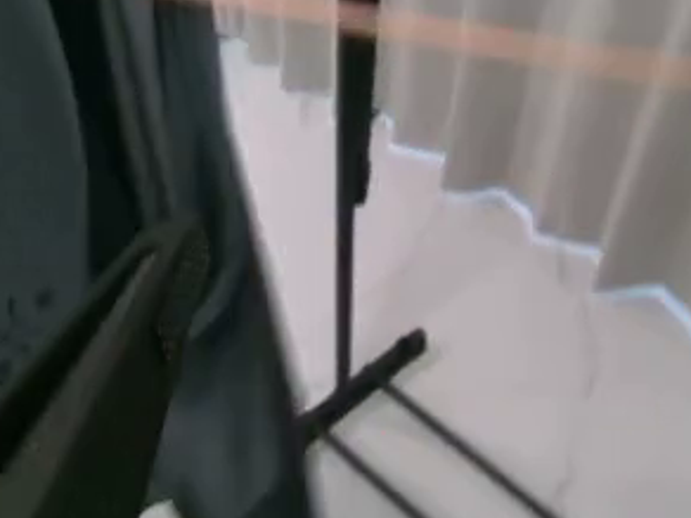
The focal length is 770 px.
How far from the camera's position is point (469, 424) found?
4.191 ft

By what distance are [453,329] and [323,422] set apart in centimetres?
31.7

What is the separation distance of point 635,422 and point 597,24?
0.69 meters

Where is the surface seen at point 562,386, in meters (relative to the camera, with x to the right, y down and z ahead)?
(0.386, 0.228, 1.335)

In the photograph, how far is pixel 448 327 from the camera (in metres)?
1.43

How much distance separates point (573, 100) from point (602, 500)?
71.1 cm

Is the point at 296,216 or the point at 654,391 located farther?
the point at 296,216

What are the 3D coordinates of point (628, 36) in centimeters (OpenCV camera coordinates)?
(47.8, -37.7, 125.3)

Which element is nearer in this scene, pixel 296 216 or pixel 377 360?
pixel 377 360

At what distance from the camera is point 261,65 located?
6.596 feet

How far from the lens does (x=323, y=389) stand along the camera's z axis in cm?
132.8

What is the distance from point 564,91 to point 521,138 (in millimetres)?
174

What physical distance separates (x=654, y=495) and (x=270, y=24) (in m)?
1.38

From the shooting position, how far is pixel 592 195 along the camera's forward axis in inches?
57.83

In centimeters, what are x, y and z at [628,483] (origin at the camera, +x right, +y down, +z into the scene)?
(45.7, 36.4, 119.9)

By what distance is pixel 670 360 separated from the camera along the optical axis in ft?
4.49

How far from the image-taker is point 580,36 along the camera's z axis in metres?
1.32

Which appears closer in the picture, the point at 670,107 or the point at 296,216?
the point at 670,107

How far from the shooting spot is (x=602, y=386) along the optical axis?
4.377ft

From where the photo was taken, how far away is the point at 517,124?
61.11 inches

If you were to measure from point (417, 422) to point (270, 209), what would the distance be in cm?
58.5
